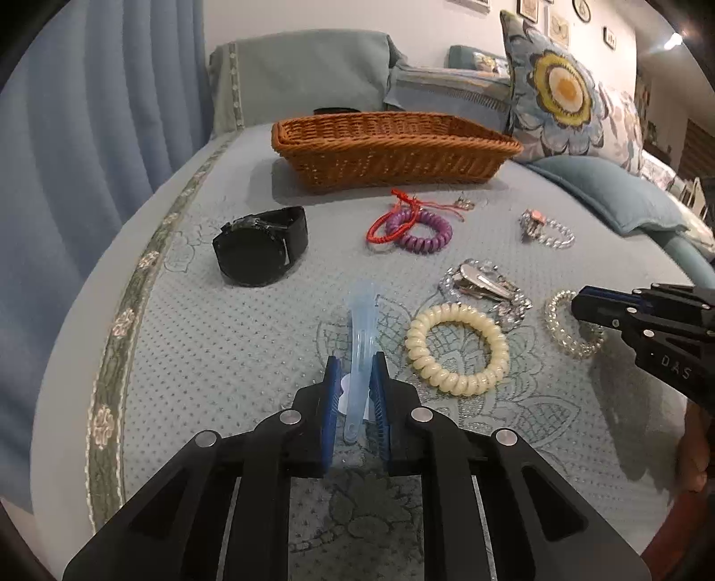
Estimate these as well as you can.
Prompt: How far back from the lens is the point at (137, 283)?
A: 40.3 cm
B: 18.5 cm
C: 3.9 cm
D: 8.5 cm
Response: B

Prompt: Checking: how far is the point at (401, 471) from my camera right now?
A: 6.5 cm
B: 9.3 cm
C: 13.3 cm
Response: A

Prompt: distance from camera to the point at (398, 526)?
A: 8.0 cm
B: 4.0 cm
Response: A

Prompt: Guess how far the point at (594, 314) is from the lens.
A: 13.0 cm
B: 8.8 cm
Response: A

